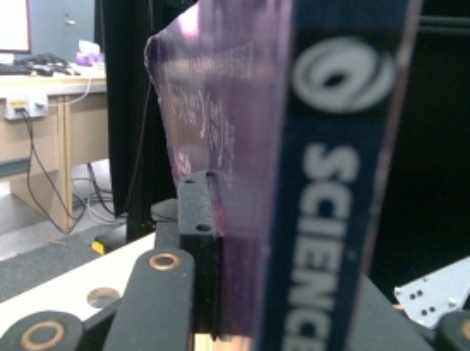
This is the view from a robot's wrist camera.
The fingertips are 14.3 inches off the tabletop.
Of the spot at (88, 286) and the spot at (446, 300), the spot at (88, 286) is lower.
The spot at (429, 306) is 8.2 inches above the tabletop.
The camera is 16.5 inches above the tabletop.
